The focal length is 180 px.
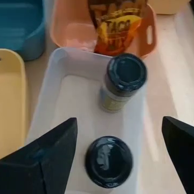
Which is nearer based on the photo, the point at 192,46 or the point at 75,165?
the point at 75,165

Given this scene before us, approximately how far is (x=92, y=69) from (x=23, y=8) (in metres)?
0.181

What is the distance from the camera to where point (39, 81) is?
283mm

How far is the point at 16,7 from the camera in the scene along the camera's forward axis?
316 mm

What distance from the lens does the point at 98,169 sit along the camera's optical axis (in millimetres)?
151

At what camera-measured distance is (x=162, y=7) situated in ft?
1.045

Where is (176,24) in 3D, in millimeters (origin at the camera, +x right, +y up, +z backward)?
(162, 147, -345)

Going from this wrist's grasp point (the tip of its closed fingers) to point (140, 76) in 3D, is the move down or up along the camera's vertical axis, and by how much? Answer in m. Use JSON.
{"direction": "up", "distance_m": 0.040}

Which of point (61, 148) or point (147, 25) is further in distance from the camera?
point (147, 25)

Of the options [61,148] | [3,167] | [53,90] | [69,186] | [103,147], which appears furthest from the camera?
[53,90]

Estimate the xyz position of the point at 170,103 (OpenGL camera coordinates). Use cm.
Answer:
(12.6, -1.1, -29.3)

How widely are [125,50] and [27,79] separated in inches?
6.57

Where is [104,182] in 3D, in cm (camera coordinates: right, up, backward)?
(0.7, -7.4, -14.9)

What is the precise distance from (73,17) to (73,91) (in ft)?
0.442

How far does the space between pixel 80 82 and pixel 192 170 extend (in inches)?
9.09

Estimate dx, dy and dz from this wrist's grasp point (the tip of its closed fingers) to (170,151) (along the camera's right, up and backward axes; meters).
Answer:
(0.026, -0.012, 0.015)

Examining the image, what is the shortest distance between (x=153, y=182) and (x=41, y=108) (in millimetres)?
192

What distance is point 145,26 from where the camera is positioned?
0.926 feet

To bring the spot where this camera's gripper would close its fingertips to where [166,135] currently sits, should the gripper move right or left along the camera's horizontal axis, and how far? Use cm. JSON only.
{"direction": "right", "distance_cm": 2.6}

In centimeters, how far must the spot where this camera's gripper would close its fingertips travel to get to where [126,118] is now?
17.2

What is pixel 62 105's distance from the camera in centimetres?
27.4

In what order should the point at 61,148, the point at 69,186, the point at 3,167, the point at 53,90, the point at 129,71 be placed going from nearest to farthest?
the point at 3,167
the point at 61,148
the point at 129,71
the point at 69,186
the point at 53,90

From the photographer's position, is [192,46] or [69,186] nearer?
[69,186]

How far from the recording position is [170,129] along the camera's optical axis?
93 mm

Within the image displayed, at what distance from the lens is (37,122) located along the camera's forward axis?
0.773 feet

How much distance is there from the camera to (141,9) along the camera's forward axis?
21.9 cm

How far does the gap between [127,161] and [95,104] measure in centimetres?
13.4
